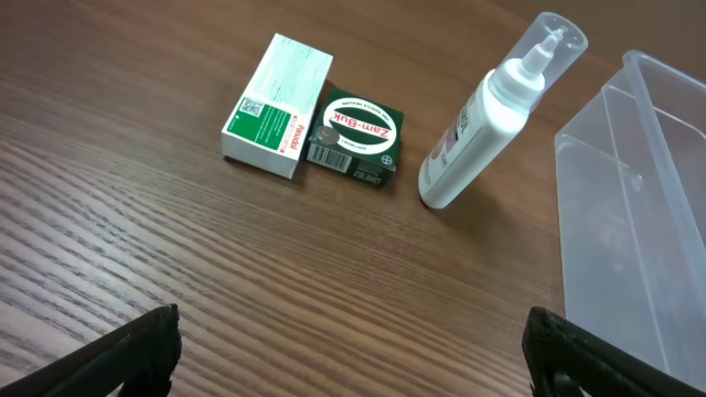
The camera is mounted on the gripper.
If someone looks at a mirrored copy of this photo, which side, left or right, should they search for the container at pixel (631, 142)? left
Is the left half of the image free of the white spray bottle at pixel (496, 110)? yes
